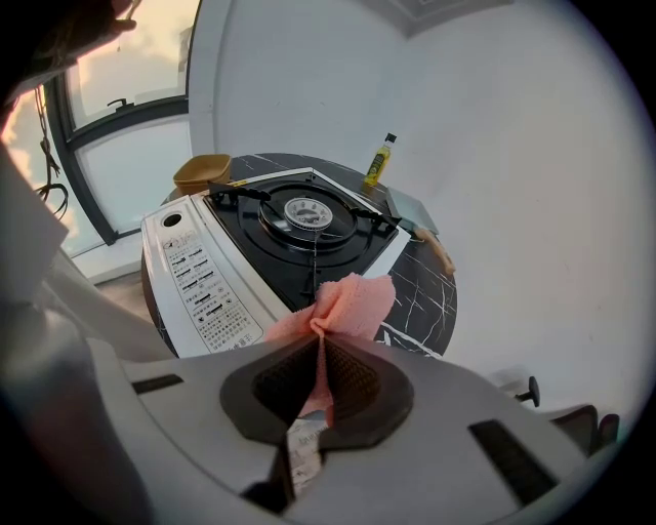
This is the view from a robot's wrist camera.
Query: the camera and the pink cloth at (353,303) less than 4 centimetres apart? Format: JSON
Result: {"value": false}
Query: which of the spot at (360,313) and the stove at (306,221) does the camera see from farther away
Format: JSON
Result: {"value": "stove at (306,221)"}
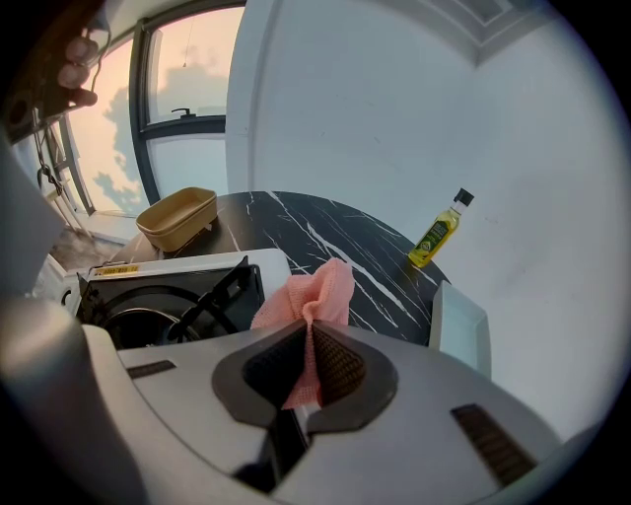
Query: the camera and the spot at (221,223) less than 16 centimetres apart? Format: JSON
Result: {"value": false}
Query: which of the cloth at (311,290) and the spot at (231,243) does the camera see from farther away
Format: JSON
Result: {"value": "spot at (231,243)"}
